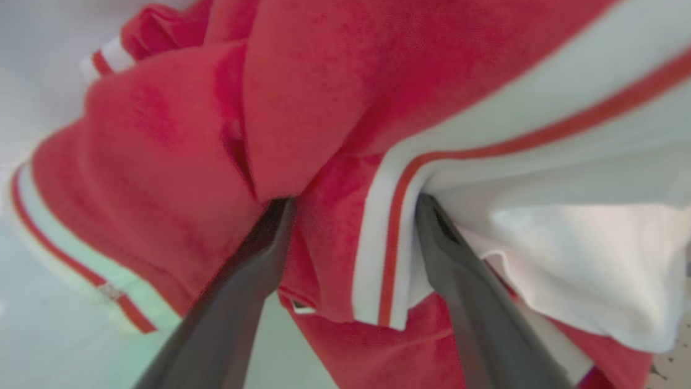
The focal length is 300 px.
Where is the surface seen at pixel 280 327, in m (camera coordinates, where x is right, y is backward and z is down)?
(-0.026, -0.124, 0.054)

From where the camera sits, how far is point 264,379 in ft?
0.40

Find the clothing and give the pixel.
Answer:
(321, 65)

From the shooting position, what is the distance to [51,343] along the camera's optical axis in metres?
0.11

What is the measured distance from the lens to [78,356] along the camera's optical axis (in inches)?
4.34

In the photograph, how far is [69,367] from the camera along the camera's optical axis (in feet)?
0.36

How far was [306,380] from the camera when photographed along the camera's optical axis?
127 millimetres

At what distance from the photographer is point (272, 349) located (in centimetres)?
12.3

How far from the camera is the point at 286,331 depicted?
124 millimetres

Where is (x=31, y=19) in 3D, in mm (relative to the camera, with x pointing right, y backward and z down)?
(-142, -126, -79)

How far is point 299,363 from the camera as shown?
127 millimetres

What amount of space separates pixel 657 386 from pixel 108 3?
27.6 cm
